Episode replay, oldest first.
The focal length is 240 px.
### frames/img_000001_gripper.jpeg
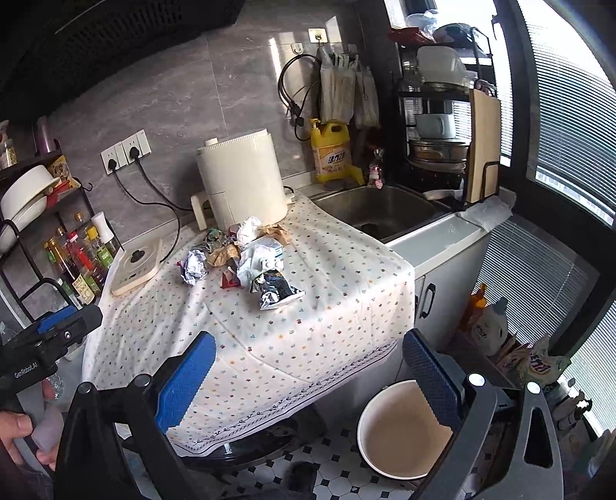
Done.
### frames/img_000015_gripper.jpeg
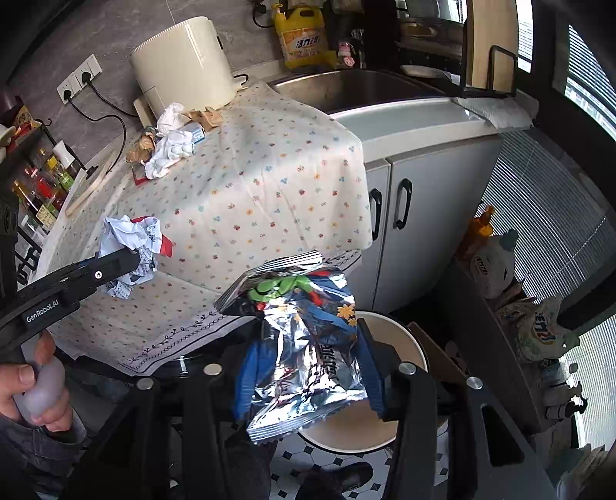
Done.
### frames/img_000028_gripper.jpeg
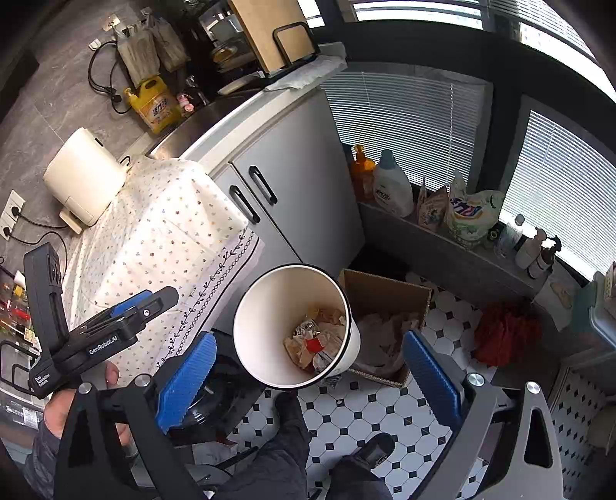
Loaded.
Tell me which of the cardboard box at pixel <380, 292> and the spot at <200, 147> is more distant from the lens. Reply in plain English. From the camera's viewpoint, the farther of the cardboard box at pixel <380, 292> and the spot at <200, 147> is the cardboard box at pixel <380, 292>.
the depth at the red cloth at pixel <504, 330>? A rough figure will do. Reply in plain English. The range from the camera to the red cloth at pixel <504, 330> is 62 cm.
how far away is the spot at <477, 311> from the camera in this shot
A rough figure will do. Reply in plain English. Seen from the camera, the spot at <477, 311> lies at a depth of 88 cm.
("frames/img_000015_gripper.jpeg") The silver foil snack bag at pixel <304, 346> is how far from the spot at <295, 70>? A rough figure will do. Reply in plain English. Taking depth into account, the spot at <295, 70> and the silver foil snack bag at pixel <304, 346> are 70 cm apart.
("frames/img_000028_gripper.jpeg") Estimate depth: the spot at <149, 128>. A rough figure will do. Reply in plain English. The distance between the lens and the spot at <149, 128> is 64 cm.
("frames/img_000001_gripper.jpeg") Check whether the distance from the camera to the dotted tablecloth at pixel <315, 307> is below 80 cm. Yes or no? Yes.
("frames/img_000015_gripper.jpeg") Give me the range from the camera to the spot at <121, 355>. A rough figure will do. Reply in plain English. The distance between the camera and the spot at <121, 355> comes out to 37 cm.
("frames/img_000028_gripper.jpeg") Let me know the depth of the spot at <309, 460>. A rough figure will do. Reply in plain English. From the lens, the spot at <309, 460> is about 80 cm away.
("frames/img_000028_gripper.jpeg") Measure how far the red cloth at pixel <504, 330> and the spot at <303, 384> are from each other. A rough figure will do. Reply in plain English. The distance from the red cloth at pixel <504, 330> to the spot at <303, 384> is 79 cm.
